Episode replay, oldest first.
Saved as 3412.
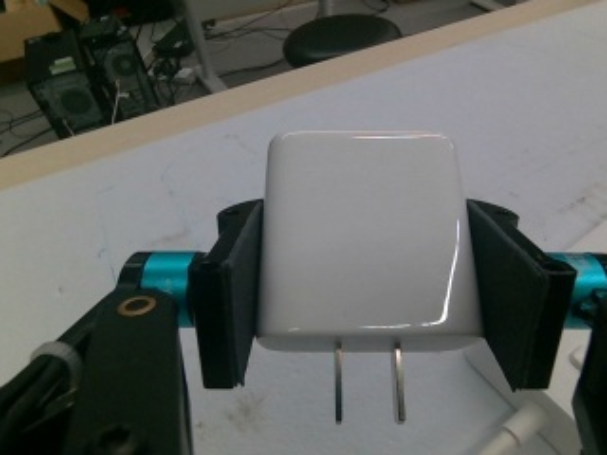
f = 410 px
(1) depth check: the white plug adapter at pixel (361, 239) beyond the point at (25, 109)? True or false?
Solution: false
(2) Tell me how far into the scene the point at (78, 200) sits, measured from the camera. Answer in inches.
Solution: Estimated at 13.1 inches.
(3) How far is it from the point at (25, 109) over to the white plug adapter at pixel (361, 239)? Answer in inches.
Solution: Approximately 89.9 inches.
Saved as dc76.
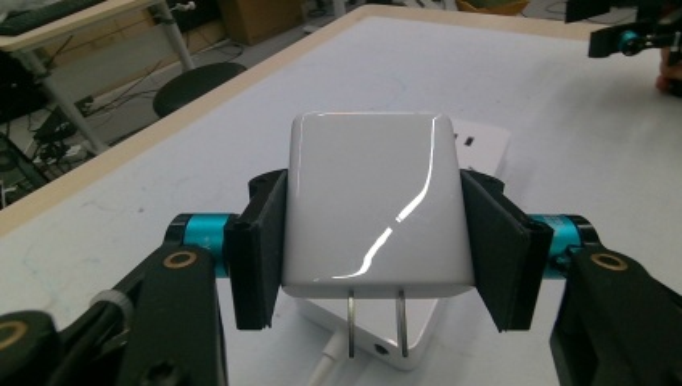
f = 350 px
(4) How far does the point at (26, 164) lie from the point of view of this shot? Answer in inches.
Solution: Around 51.9 inches.
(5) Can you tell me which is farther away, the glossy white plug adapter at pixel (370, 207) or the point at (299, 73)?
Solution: The point at (299, 73) lies farther out.
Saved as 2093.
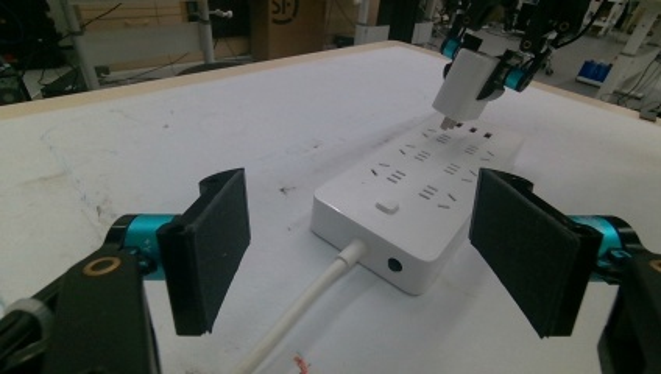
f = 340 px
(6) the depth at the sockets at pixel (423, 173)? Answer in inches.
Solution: 9.9 inches from the camera.
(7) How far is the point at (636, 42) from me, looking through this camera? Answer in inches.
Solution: Maybe 86.9 inches.
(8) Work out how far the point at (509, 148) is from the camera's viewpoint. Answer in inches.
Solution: That's 11.7 inches.
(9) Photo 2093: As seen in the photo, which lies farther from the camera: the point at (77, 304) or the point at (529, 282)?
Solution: The point at (529, 282) sits farther back.
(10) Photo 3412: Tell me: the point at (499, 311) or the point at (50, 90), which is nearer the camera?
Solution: The point at (499, 311), I think.
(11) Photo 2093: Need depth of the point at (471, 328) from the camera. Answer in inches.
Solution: 7.3 inches, roughly.
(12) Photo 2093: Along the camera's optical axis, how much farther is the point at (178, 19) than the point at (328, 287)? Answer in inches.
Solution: The gap is 76.1 inches.
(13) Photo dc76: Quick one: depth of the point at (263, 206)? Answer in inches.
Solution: 2.7 inches, roughly.
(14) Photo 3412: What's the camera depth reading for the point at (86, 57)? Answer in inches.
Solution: Depth: 56.6 inches.
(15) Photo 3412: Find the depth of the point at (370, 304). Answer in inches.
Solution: It's roughly 3.0 inches from the lens.
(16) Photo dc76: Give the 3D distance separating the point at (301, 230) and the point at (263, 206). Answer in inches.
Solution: Roughly 0.5 inches.
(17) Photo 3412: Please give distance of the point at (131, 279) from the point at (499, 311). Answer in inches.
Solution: Roughly 2.5 inches in a straight line.
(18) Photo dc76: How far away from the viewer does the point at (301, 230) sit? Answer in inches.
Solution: I'd estimate 3.1 inches.
